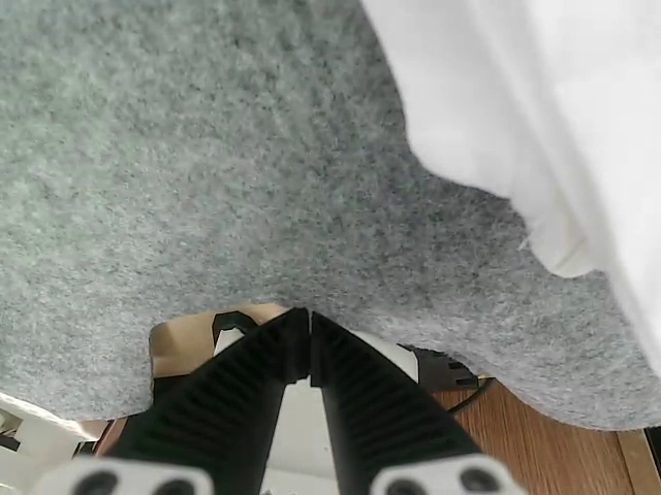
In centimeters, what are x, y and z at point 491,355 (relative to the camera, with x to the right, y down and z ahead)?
(6.1, 4.4, 19.1)

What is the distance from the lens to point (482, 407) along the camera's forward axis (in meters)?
0.377

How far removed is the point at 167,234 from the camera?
0.607 ft

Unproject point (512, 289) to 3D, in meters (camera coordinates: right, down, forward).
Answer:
(0.061, 0.015, 0.167)

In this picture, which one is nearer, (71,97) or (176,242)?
(71,97)

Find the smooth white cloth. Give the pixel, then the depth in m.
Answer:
(548, 112), 0.066 m

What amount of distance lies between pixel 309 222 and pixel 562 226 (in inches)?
3.89

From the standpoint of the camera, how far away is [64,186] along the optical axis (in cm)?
17.3

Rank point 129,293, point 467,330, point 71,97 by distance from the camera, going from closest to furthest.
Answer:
point 71,97 < point 467,330 < point 129,293

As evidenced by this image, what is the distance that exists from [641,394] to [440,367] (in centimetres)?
8.8

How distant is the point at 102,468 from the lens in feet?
0.240

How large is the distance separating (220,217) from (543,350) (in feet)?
0.441

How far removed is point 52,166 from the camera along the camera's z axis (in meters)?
0.167

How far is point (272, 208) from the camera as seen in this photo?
0.168 metres

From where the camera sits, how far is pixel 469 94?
0.071 m

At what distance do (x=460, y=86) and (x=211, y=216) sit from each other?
0.123 m

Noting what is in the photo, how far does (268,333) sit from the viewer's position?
4.71 inches

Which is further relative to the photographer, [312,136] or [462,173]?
[312,136]
